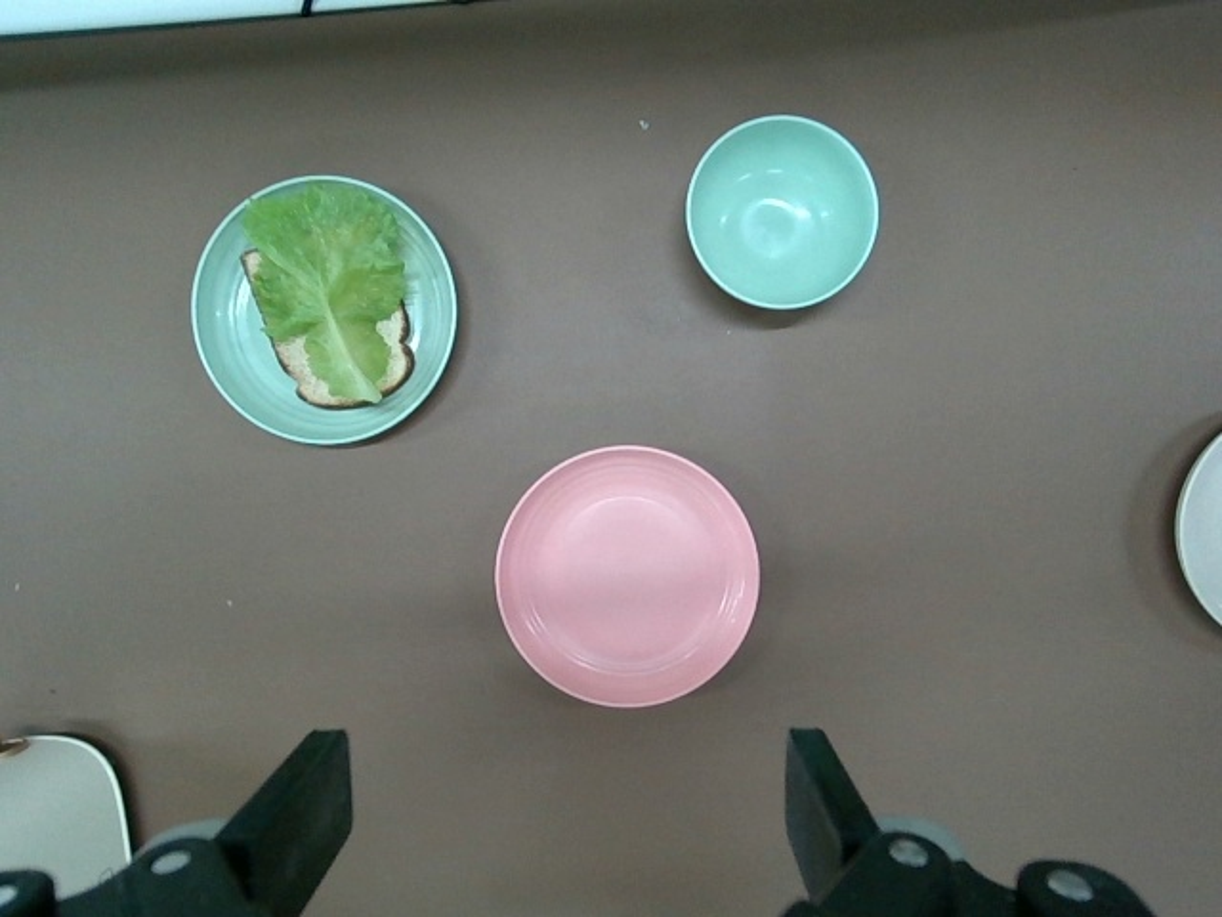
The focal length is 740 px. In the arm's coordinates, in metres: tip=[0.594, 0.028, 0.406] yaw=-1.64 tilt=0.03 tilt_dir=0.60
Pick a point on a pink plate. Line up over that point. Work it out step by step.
Pink plate: pixel (625, 558)
Spot straight below the gripper: (614, 512)
Error right in the picture: about 0.008 m
Error up in the picture: about -0.035 m
Picture right, in the arm's axes = (cos(yaw), sin(yaw)) = (cos(-1.64), sin(-1.64)) = (-0.069, -0.998)
Picture up, in the arm's axes = (-sin(yaw), cos(yaw)) = (0.998, -0.069)
Move = error right * picture right + error up * picture up = 0.008 * (-0.069, -0.998) + (-0.035) * (0.998, -0.069) = (-0.035, -0.006) m
Goal = tip + move = (0.594, 0.028) + (-0.035, -0.006) = (0.559, 0.022) m
Distance to move = sqrt((-0.035)^2 + (-0.006)^2) = 0.036 m
Lined up to begin with (within 0.02 m)? 0.036 >= 0.02, so no
